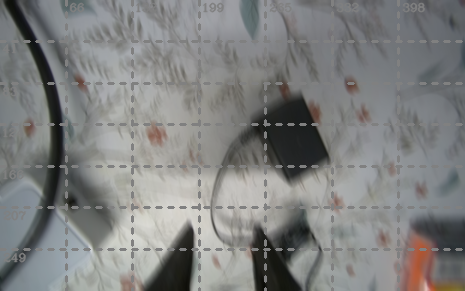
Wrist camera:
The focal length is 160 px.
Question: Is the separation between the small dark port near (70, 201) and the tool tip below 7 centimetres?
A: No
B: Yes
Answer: A

